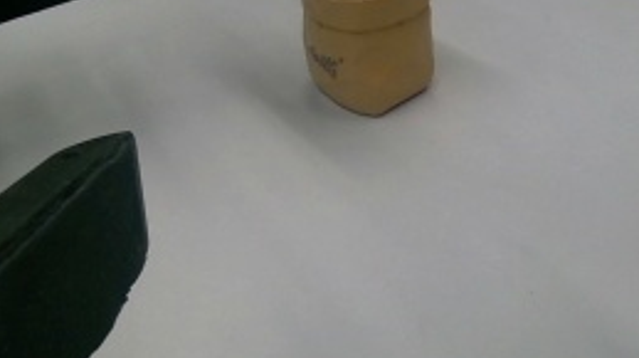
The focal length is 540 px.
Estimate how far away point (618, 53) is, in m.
0.347
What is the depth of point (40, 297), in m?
0.062
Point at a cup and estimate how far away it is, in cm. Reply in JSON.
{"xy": [366, 23], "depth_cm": 28.8}
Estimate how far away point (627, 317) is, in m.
0.205
